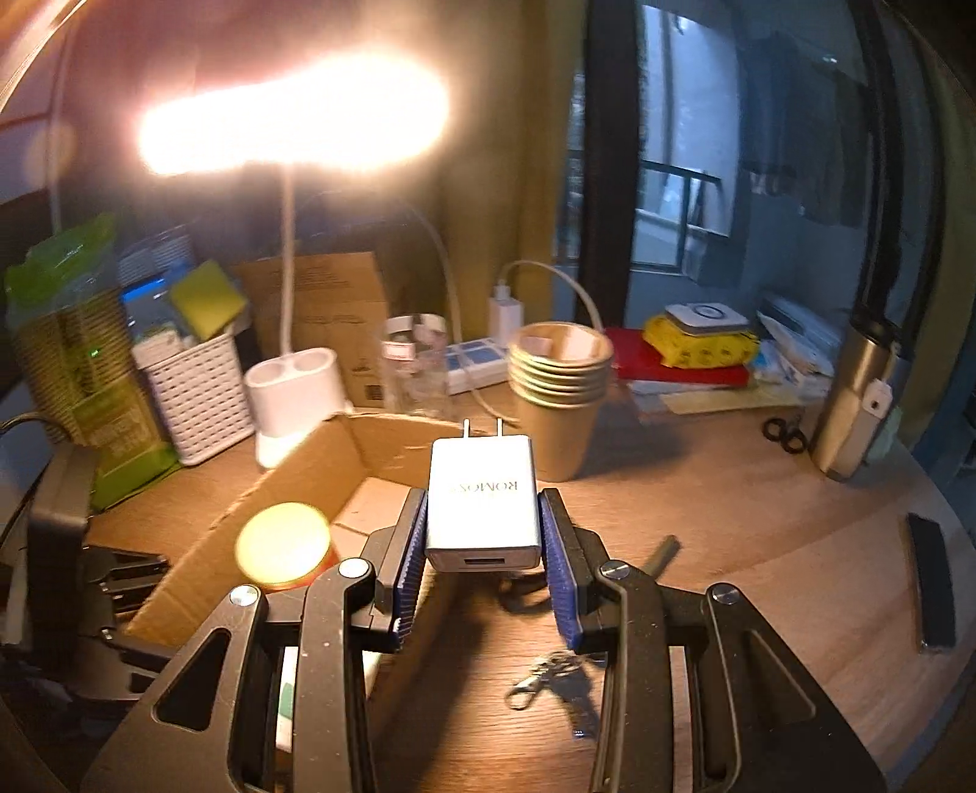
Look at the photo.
<question>distance camera the charger
(in cm) Use a full sentence.</question>
<answer>The charger lies at roughly 10.9 centimetres from the camera.</answer>
<question>will need to grip the charger, how wide is it
(in cm) Use a full sentence.</question>
<answer>Measured across, the charger comes to 3.4 centimetres.</answer>
